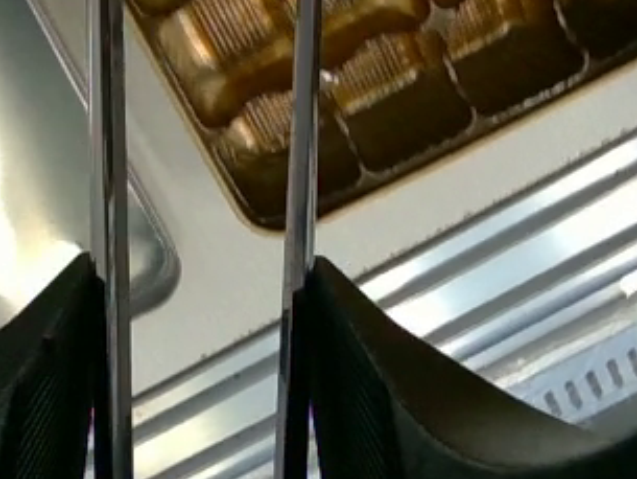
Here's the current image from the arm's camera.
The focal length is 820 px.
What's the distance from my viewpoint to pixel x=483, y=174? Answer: The depth is 0.362 m.
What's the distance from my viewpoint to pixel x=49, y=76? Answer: The depth is 0.304 m.
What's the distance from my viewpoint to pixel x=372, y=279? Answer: The depth is 0.374 m.
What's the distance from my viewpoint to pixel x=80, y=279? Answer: The depth is 0.129 m.
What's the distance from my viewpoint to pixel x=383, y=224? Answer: The depth is 0.363 m.
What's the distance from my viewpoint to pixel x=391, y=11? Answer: The depth is 0.290 m.
